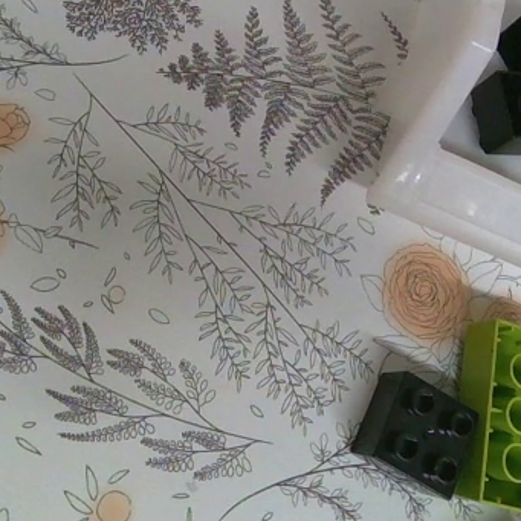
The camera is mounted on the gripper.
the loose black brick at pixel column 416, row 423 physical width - 3.7 centimetres.
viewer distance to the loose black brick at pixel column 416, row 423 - 20.3 centimetres.
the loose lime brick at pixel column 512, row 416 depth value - 22.3 centimetres.
